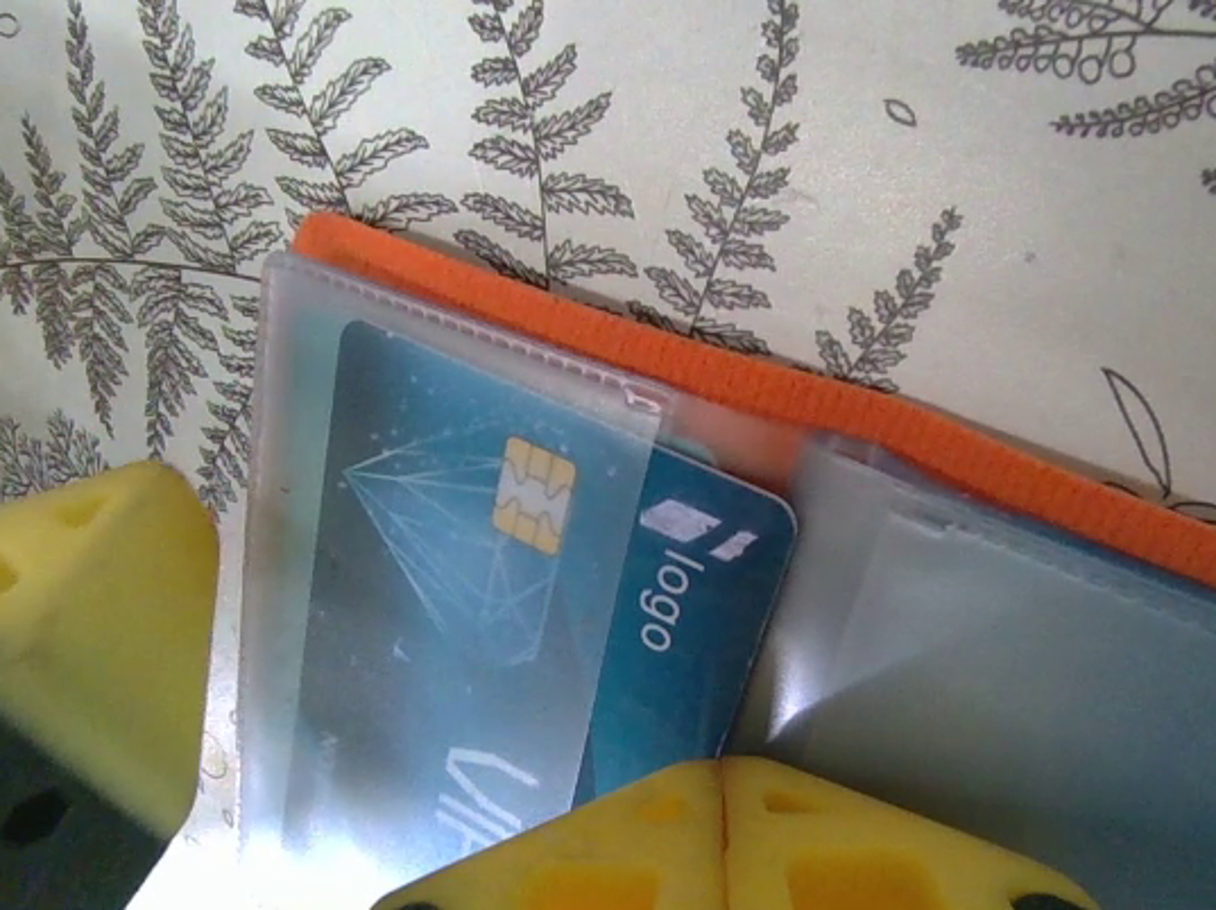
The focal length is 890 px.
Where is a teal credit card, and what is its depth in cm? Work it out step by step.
Pixel: (684, 603)
Endpoints: (613, 623), (754, 656)
Size in pixels = sqrt((754 - 613)^2 + (656 - 623)^2) = 145 px
Real size ≈ 1.6 cm
Depth = focal length * real size / size in pixels = 890 * 1.6 / 145 = 9.8 cm
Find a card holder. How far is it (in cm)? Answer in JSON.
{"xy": [1002, 474], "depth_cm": 7.9}
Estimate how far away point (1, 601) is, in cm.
8.3
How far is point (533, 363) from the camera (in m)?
0.094
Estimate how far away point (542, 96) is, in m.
0.093
